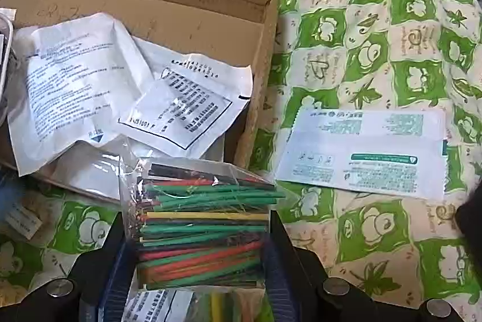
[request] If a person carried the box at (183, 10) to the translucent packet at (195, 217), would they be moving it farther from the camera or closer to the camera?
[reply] closer
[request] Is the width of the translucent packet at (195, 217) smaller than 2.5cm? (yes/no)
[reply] no
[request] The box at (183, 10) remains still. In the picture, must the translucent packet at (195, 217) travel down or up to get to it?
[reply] up
